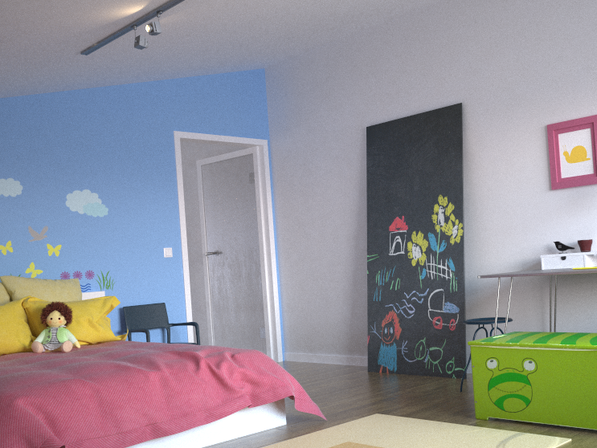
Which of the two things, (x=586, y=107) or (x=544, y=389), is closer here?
(x=544, y=389)

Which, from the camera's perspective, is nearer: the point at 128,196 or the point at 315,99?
the point at 128,196

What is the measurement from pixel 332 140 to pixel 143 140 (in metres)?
1.60

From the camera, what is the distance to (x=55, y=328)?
454 cm

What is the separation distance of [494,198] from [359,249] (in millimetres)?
1392

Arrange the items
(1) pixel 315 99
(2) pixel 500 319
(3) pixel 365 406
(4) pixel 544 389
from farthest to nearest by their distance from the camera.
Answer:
(1) pixel 315 99 → (2) pixel 500 319 → (3) pixel 365 406 → (4) pixel 544 389

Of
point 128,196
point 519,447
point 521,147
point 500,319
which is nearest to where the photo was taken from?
point 519,447

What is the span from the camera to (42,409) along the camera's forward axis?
310 cm

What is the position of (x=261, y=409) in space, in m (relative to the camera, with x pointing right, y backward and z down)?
(-0.20, -3.88, 1.02)

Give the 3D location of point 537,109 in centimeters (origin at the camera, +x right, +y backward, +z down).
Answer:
(163, -482, -78)

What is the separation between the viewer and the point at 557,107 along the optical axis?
4707 millimetres

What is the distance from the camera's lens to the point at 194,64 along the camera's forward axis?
5780 mm

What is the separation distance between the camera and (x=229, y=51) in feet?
18.2

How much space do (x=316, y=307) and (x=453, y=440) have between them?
322cm

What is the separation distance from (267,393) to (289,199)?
3.17 meters

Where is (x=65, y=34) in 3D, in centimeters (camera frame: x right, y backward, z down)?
(-121, -384, -99)

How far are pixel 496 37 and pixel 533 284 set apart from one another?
5.82 ft

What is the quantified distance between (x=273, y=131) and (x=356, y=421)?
3645 mm

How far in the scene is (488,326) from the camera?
5105mm

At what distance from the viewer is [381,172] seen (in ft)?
18.9

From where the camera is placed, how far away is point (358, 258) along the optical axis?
6069mm

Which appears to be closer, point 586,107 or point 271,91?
point 586,107

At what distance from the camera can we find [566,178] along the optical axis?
4.64m
